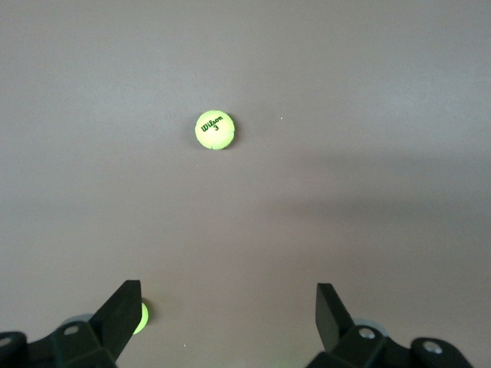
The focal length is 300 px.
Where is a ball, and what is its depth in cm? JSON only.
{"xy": [213, 130], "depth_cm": 49.8}
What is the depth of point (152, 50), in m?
0.534
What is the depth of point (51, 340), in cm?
10.3
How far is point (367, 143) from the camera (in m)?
0.557
